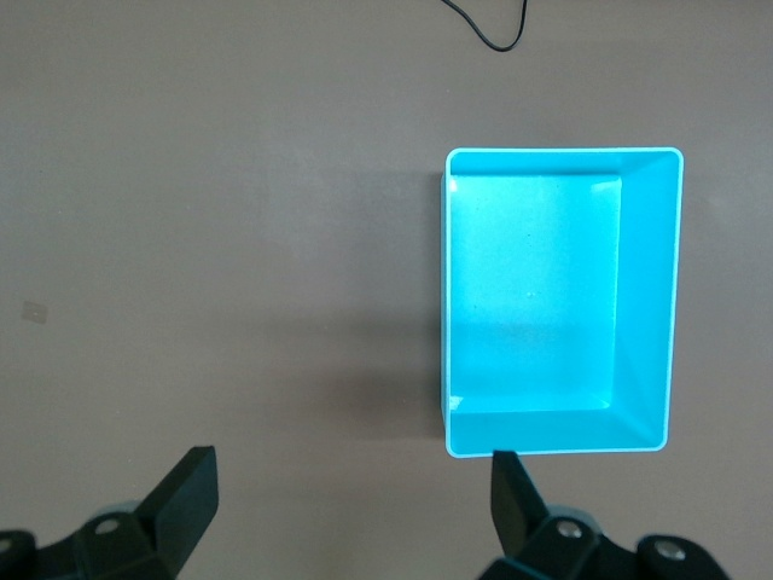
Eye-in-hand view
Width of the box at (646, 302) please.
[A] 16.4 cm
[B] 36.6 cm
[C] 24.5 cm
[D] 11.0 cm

C

